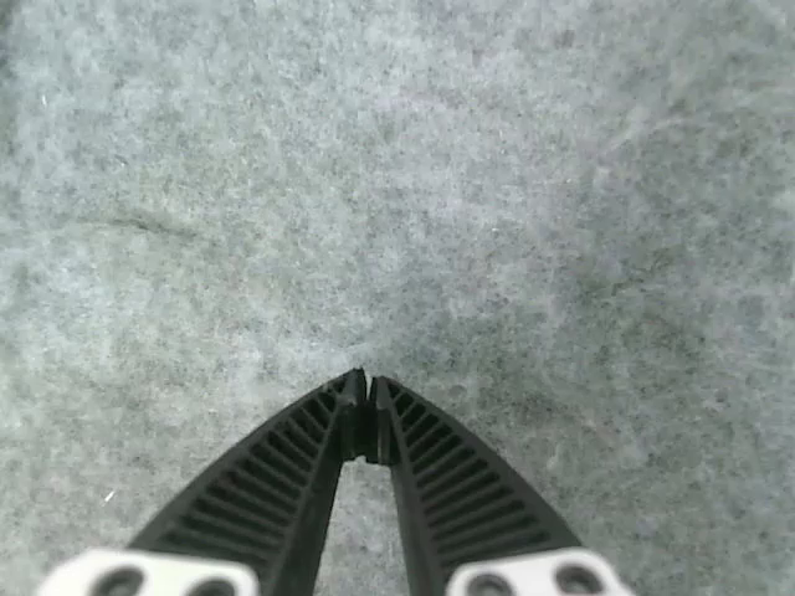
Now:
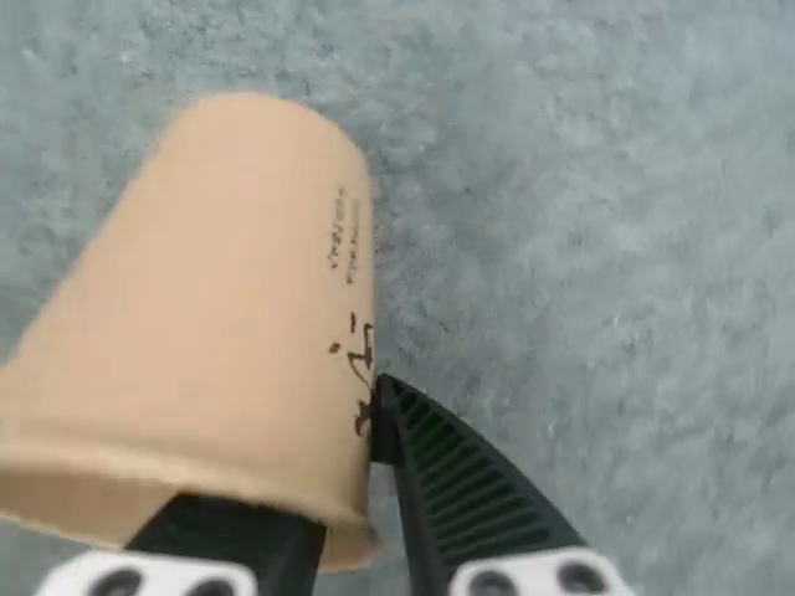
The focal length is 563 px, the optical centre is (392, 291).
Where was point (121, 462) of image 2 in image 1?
out of view
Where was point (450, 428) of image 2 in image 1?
on the gripper
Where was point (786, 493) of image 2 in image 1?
out of view
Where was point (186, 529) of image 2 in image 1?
on the gripper
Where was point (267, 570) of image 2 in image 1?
on the gripper
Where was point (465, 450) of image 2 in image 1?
on the gripper
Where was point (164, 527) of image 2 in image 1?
on the gripper
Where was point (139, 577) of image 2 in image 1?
on the gripper
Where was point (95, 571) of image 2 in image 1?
on the gripper
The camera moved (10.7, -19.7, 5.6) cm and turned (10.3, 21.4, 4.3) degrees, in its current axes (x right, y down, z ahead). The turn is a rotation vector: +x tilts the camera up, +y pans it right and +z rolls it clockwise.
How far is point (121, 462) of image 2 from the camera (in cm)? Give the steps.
In image 1: out of view, so can't triangulate
Estimated depth ≈ 7.8 cm
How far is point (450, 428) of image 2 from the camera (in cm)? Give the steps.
In image 1: it moves with the camera, so can't triangulate
Estimated depth ≈ 10.7 cm
